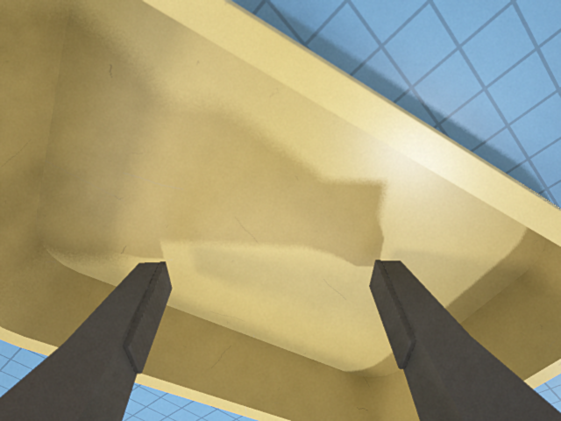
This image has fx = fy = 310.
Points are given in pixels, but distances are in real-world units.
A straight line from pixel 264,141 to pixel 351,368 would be 12 cm long.
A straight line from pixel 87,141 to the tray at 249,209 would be 6 cm long.
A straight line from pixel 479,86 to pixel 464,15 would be 2 cm long.
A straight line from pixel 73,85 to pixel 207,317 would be 10 cm long.
